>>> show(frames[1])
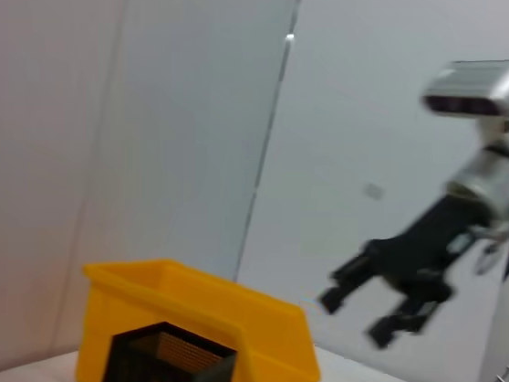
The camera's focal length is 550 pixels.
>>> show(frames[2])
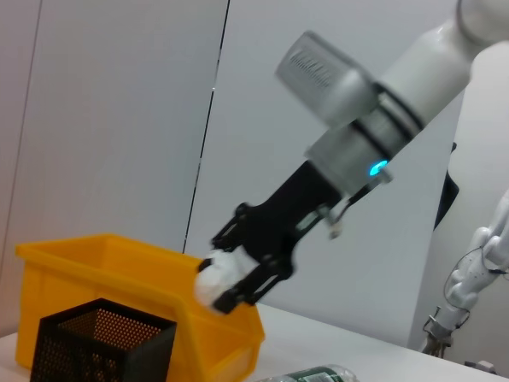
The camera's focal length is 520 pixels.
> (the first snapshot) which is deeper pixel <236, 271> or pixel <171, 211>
pixel <236, 271>
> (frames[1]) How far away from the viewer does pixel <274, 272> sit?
93.5 centimetres
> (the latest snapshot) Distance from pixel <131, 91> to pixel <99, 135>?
8.1 centimetres
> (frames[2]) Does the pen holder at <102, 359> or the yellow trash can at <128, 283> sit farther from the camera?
the yellow trash can
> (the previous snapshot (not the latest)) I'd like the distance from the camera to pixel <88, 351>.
54.2 centimetres
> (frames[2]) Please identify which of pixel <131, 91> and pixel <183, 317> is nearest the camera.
pixel <183, 317>
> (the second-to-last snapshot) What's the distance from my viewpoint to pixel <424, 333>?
84.3 centimetres
